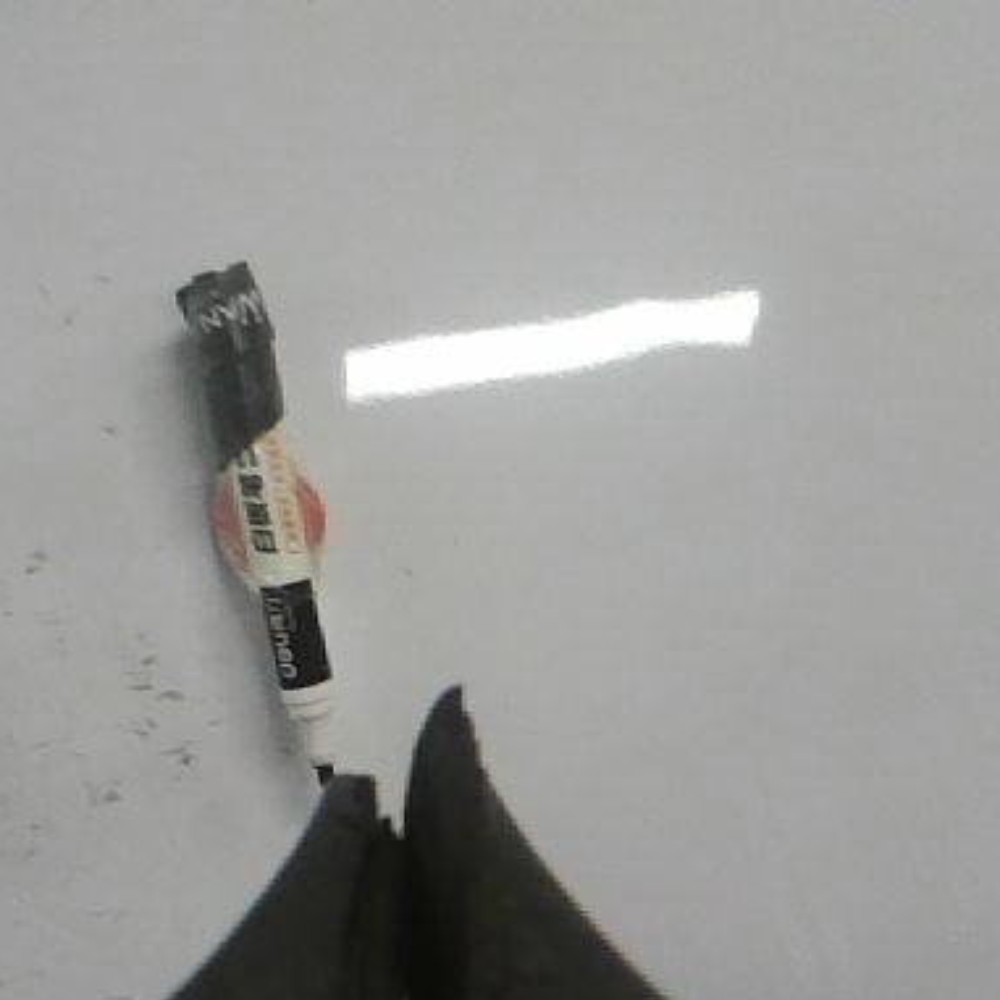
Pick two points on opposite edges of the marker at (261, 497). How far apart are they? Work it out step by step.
Real size ≈ 12.9 cm
Edge pixels: (199, 277), (335, 756)
Apparent size = √((335 - 199)² + (756 - 277)²) = 498 px
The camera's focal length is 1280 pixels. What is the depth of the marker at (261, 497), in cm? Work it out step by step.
Depth = focal length × real size / apparent size = 1280 × 12.9 / 498 = 33.2 cm
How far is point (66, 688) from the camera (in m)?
0.353
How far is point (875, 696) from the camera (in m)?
0.377
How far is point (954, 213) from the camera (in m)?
0.362
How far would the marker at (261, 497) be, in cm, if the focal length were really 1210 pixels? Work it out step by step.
Depth = focal length × real size / apparent size = 1210 × 12.9 / 498 = 31.3 cm
